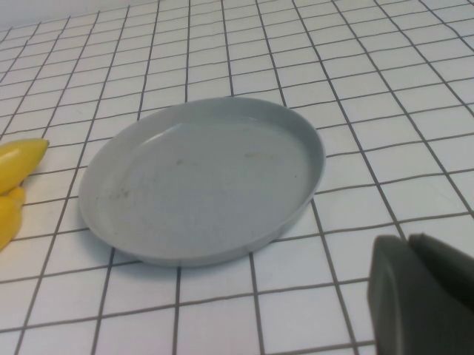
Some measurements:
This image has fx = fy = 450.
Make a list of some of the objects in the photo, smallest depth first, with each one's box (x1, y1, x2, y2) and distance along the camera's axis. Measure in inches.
1. gray plate: [79, 98, 325, 266], 14.1 in
2. yellow toy fruit: [0, 138, 49, 195], 14.4 in

